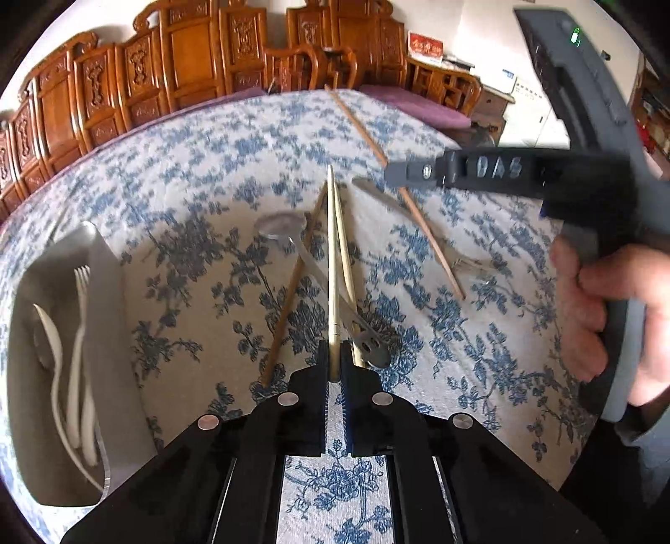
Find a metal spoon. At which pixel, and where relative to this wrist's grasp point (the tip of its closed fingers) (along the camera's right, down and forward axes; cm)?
(279,224), offset (-4.7, -8.7, 8.3)

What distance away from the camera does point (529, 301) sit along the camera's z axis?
0.19 metres

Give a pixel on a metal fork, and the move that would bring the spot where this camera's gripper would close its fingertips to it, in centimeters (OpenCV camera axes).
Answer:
(469,262), offset (12.3, -5.5, 8.0)

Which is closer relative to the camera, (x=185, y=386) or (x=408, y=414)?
(x=408, y=414)

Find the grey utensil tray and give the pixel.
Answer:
(107, 293)

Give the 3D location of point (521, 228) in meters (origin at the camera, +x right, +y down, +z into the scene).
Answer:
(0.236, -0.071, 0.256)

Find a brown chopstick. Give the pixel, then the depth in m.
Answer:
(293, 285), 0.181 m

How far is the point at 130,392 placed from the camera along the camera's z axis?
0.11 metres

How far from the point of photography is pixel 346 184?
25.8 centimetres

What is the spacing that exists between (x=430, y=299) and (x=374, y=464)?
0.398 ft

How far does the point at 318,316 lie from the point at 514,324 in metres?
0.16

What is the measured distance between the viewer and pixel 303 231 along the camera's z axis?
0.21 meters

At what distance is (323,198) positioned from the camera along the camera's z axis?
24.0 centimetres

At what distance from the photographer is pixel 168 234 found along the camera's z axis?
200 mm

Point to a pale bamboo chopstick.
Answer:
(332, 268)

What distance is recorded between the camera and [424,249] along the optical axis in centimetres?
21.3

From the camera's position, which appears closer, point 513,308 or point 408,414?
point 408,414

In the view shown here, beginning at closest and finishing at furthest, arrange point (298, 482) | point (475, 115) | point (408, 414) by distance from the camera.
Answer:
point (408, 414), point (298, 482), point (475, 115)

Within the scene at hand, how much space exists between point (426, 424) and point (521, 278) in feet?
0.72

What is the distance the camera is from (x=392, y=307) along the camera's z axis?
0.580 ft

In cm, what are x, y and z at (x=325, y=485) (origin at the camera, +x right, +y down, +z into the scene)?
(-0.5, 10.9, 10.8)

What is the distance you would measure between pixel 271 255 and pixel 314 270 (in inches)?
1.43
